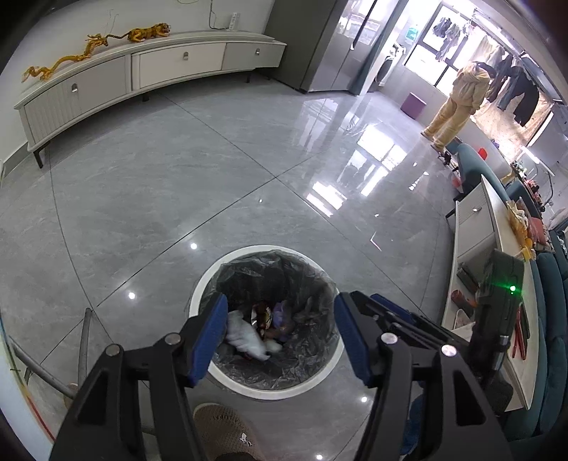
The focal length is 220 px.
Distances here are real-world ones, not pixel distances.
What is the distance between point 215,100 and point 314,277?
48.10 inches

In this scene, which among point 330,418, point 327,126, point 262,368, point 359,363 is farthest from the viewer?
point 327,126

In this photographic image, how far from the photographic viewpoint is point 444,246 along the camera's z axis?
39.77 inches

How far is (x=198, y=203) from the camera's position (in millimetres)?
684

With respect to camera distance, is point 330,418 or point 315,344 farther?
point 330,418

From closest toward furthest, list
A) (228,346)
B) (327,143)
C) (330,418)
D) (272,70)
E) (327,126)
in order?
(228,346)
(330,418)
(327,143)
(327,126)
(272,70)

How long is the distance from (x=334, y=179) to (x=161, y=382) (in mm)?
1010

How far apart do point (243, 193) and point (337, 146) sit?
0.708 m

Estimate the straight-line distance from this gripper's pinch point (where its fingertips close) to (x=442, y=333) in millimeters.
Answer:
164

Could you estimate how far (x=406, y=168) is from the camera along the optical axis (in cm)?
133.8

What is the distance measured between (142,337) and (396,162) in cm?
168.5

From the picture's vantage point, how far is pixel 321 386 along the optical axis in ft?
1.629

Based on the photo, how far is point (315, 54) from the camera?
1.171 metres

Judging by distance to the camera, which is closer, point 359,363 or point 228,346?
point 359,363

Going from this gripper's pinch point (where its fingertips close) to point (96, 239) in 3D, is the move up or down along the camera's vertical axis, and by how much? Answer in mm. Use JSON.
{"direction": "up", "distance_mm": 34}

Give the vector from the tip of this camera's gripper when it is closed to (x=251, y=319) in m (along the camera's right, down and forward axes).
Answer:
(-0.055, 0.116, 0.256)

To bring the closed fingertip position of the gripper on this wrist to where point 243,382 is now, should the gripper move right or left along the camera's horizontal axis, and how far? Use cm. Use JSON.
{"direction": "left", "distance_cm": 5.2}

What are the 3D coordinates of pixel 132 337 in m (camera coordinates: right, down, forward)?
(-0.381, 0.252, 0.421)

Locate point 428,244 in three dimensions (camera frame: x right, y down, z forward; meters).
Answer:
(0.774, 0.026, 0.962)

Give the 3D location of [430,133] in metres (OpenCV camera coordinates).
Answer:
(1.936, -1.374, 2.104)

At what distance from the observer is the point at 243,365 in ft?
0.980

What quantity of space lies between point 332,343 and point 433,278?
0.841 metres

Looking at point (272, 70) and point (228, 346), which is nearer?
point (228, 346)

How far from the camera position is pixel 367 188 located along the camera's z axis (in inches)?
39.97

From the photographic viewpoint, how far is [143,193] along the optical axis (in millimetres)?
636

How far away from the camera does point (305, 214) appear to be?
2.608 feet

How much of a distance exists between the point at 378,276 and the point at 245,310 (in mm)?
562
